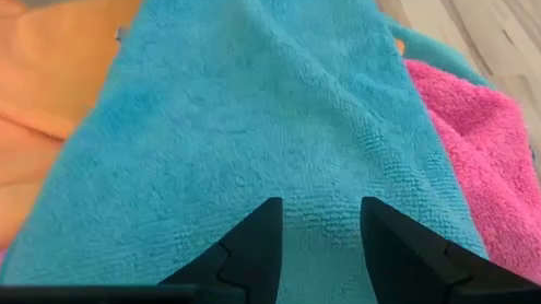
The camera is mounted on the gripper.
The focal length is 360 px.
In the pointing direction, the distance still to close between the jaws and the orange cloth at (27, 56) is 0.160 m.
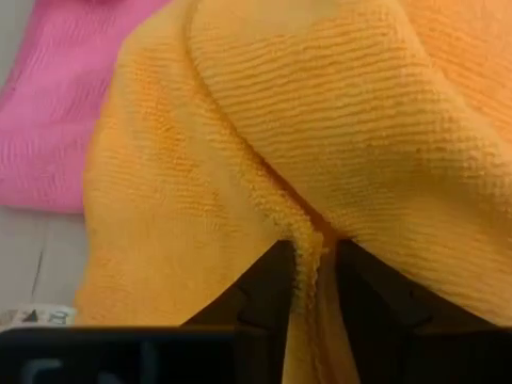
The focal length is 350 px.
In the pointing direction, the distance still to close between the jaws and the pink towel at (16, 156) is 0.030 m.
